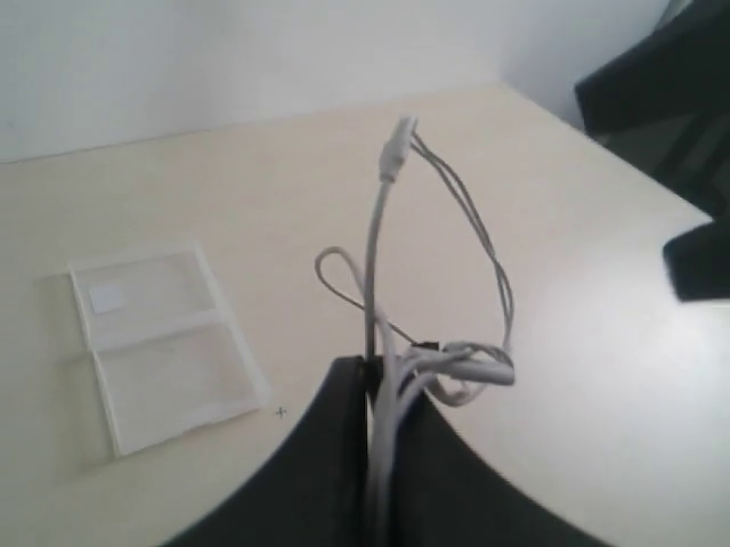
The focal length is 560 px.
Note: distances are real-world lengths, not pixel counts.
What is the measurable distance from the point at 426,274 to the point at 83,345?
328mm

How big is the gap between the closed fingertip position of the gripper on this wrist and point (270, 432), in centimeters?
33.0

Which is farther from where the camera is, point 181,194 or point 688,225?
point 688,225

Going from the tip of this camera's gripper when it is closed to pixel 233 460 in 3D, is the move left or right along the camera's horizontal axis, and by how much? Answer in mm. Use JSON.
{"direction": "left", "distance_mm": 94}

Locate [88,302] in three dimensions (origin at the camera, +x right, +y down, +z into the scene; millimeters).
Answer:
(-228, 46, 470)

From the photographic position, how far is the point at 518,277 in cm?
62.9

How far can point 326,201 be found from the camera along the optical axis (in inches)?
25.68

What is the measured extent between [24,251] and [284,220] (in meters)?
0.24

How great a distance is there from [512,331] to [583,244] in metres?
0.21

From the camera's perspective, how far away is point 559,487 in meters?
0.45

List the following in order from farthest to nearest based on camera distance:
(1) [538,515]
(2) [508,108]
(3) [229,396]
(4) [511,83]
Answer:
(4) [511,83] > (2) [508,108] > (3) [229,396] > (1) [538,515]

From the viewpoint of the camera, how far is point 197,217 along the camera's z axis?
1.902 feet

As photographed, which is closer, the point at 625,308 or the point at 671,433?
the point at 671,433

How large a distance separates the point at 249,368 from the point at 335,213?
0.23 m

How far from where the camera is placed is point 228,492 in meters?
0.38

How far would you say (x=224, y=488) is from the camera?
386mm

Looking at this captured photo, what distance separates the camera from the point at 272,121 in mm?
753

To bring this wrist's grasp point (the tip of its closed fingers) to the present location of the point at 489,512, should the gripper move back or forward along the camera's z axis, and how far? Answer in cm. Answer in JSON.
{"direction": "back", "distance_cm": 5.5}

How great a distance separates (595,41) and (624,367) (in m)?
0.88

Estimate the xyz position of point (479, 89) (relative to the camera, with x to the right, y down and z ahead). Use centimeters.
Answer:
(20.5, -28.0, 99.4)

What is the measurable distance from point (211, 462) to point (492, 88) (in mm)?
827

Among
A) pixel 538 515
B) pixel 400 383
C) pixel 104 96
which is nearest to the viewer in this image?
pixel 538 515

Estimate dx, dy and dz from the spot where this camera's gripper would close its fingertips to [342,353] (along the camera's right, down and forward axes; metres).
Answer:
(-0.020, 0.062, 0.373)

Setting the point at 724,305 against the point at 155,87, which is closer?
the point at 155,87

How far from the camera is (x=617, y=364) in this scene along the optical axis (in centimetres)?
56.4

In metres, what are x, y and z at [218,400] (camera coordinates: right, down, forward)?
(-0.111, 0.117, 0.432)

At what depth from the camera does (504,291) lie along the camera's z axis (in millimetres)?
606
